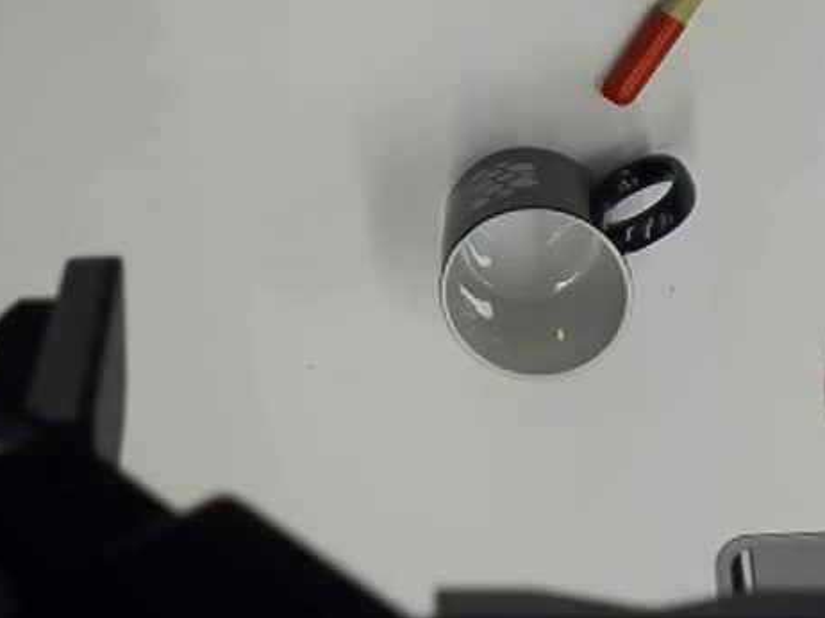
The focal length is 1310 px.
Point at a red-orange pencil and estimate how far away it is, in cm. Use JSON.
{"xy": [656, 36], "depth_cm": 64.5}
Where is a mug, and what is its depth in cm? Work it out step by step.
Pixel: (538, 247)
Edge pixels: (561, 373), (571, 159)
Apparent size = √((571 - 561)² + (373 - 159)²) = 214 px
Actual size ≈ 10.9 cm
Depth = focal length × actual size / apparent size = 1310 × 10.9 / 214 = 66.7 cm
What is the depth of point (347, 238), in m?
0.716
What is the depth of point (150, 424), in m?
0.772
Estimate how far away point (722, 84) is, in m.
0.654
